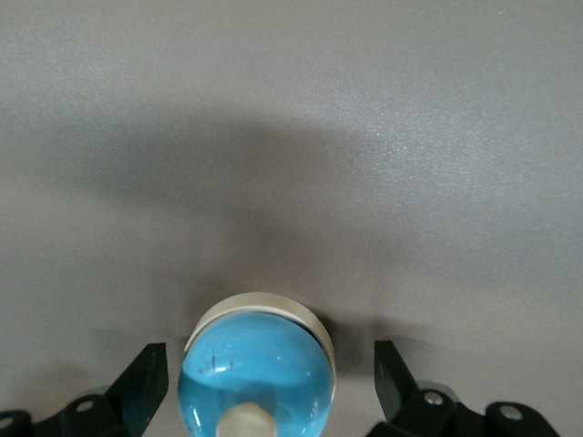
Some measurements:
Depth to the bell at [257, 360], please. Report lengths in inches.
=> 4.8in.
